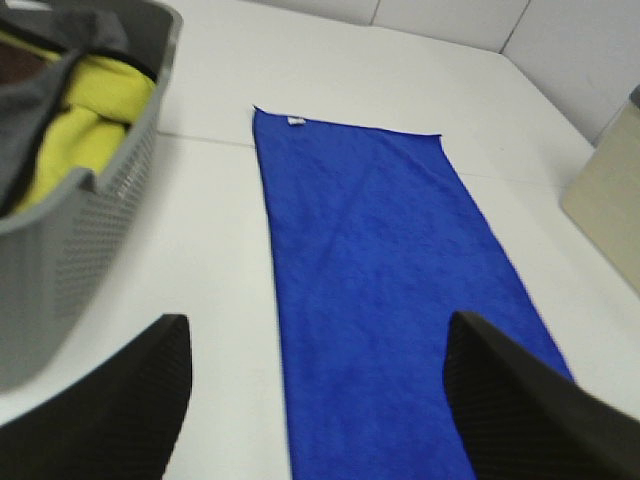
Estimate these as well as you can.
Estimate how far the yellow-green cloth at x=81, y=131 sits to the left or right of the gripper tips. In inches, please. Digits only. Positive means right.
-7.9
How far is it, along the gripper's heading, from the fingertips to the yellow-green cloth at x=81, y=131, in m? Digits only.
0.332
